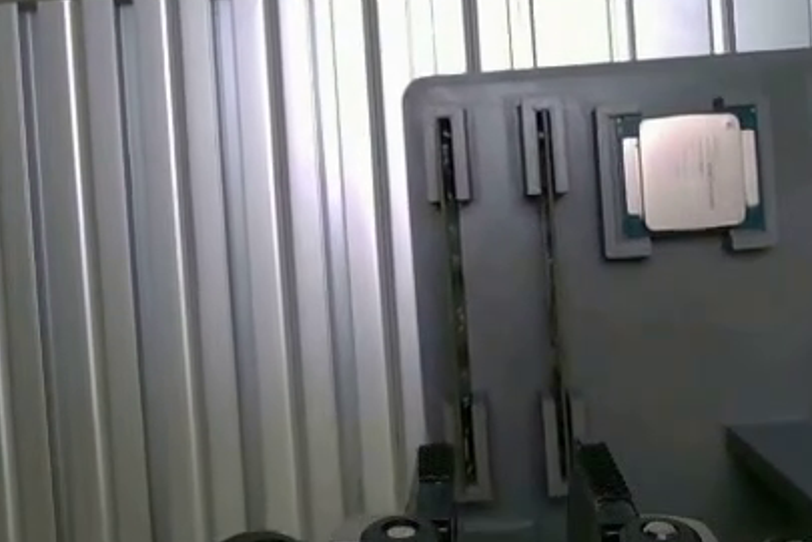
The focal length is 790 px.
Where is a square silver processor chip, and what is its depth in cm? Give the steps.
Position in the image: (692, 157)
Edges: (626, 178), (744, 168)
Span in pixels = √((744 − 626)² + (178 − 168)²) = 118 px
Physical span ≈ 4.3 cm
Depth = focal length × physical span ÷ span in pixels = 790 × 4.3 ÷ 118 = 28.8 cm
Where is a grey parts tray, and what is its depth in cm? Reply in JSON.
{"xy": [696, 336], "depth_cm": 30.3}
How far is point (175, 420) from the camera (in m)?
0.32
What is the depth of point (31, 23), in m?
0.32
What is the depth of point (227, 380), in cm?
31.7
